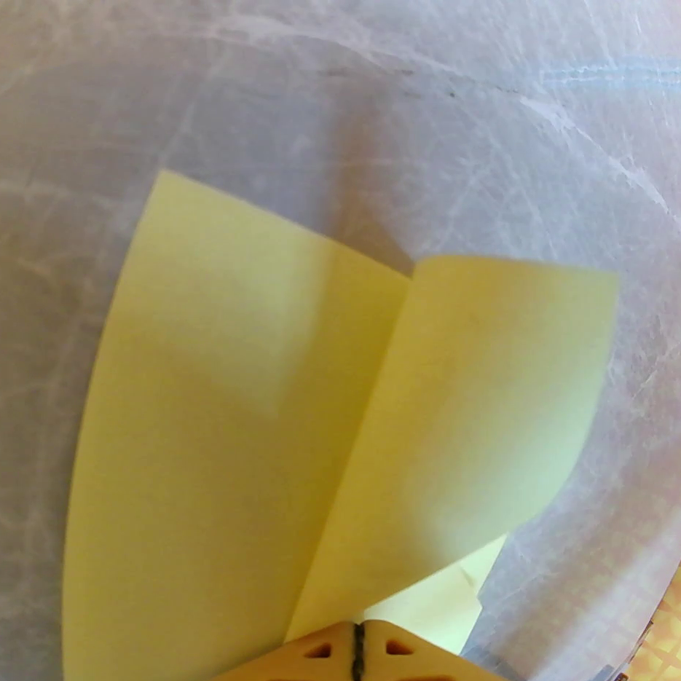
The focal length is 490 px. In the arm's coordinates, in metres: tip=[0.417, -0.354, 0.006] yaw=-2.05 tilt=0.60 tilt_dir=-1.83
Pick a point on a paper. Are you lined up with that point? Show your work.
Paper: pixel (305, 423)
Going straight down, the gripper lands at: (314, 616)
Gap right in the image: about -0.005 m
Gap up in the image: about 0.046 m
Image right, in the arm's axes = (cos(yaw), sin(yaw)) = (cos(-2.05), sin(-2.05)) = (-0.461, -0.887)
Image up, in the arm's axes = (-sin(yaw), cos(yaw)) = (0.887, -0.461)
Move = gap right * image right + gap up * image up = -0.005 * (-0.461, -0.887) + 0.046 * (0.887, -0.461) = (0.043, -0.017) m
New position = tip + move = (0.417, -0.354) + (0.043, -0.017) = (0.460, -0.371) m
Length of the move = sqrt(0.043^2 + (-0.017)^2) = 0.046 m
Lined up (within 0.02 m)? 0.046 >= 0.02, so no
